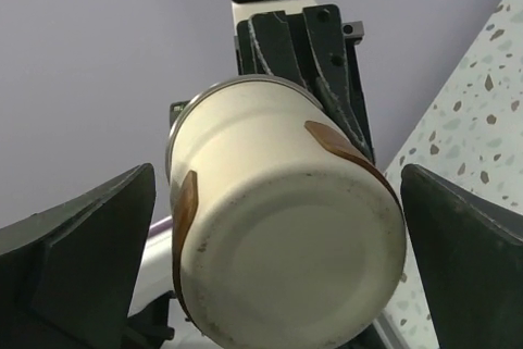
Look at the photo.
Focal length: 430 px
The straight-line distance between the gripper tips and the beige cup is 39 millimetres.
